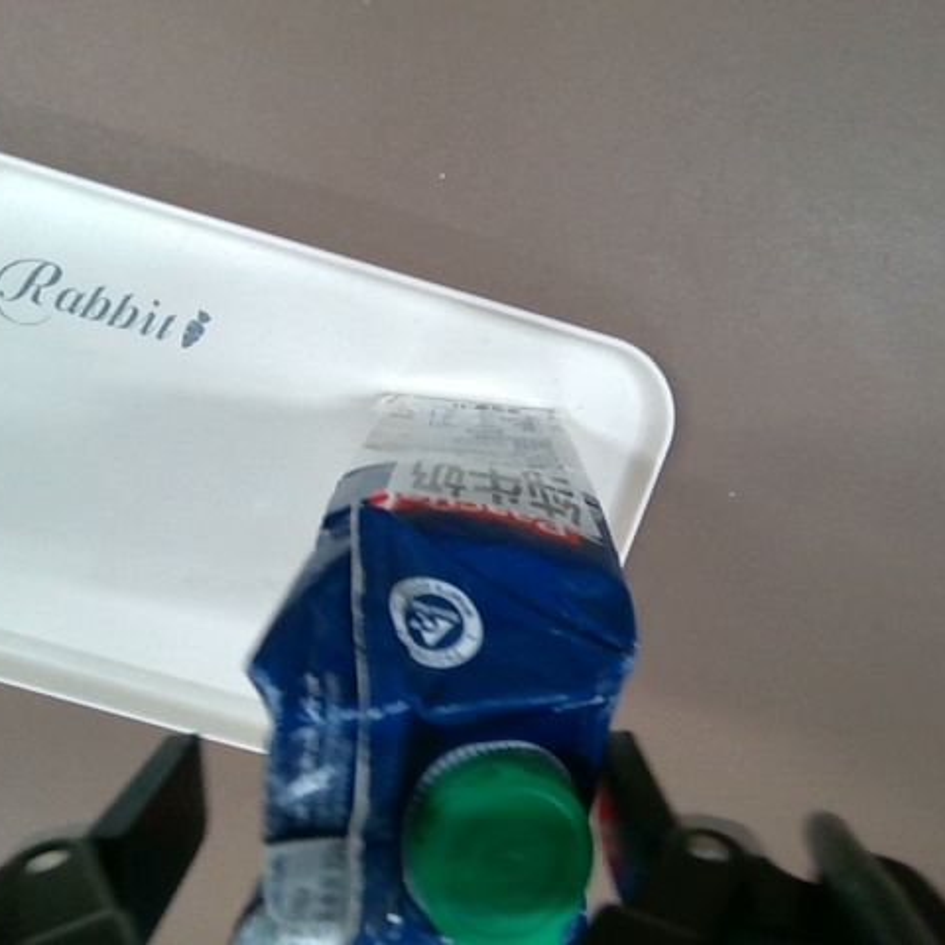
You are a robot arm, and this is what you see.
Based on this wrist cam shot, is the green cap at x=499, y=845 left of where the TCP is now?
No
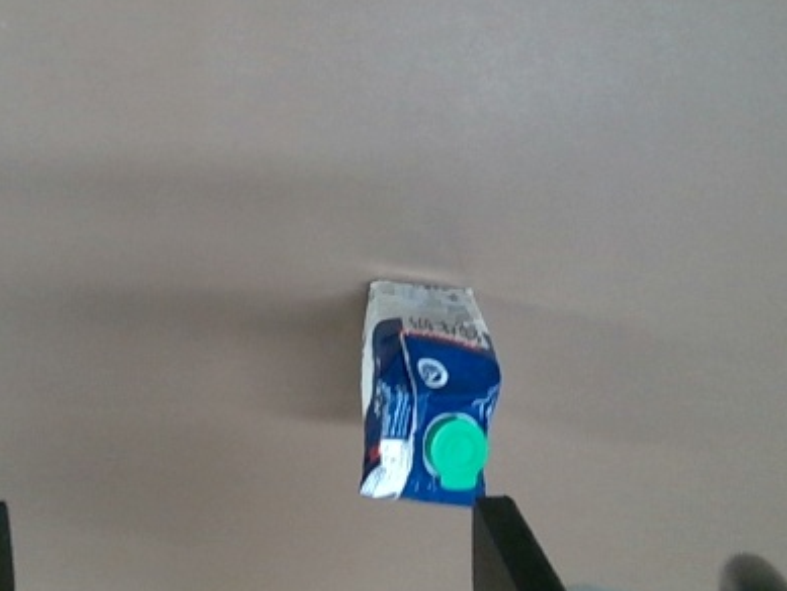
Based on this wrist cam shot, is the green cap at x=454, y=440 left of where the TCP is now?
No
